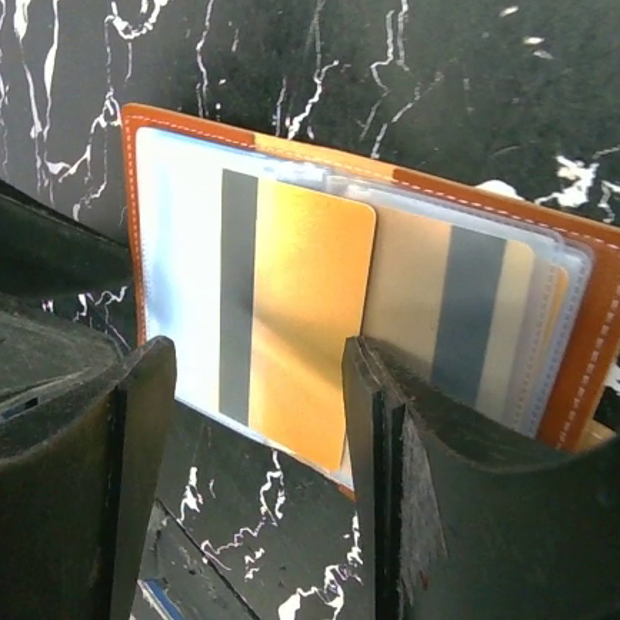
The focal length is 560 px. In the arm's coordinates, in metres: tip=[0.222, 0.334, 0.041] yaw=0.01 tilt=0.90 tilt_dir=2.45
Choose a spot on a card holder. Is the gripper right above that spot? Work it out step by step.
Card holder: at (576, 270)
Spot straight below the gripper: (302, 326)
Error right in the picture ≈ 0.067 m
Error up in the picture ≈ 0.032 m
Picture right, in the arm's axes = (cos(yaw), sin(yaw)) = (cos(0.01), sin(0.01)) = (1.000, 0.010)
Picture up, in the arm's axes = (-sin(yaw), cos(yaw)) = (-0.010, 1.000)
Move = error right × picture right + error up × picture up = 0.067 × (1.000, 0.010) + 0.032 × (-0.010, 1.000) = (0.067, 0.033) m
New position = tip + move = (0.222, 0.334) + (0.067, 0.033) = (0.289, 0.367) m
Distance to move = √(0.067² + 0.033²) = 0.075 m
Lined up (within 0.02 m)? 0.075 ≥ 0.02, so no
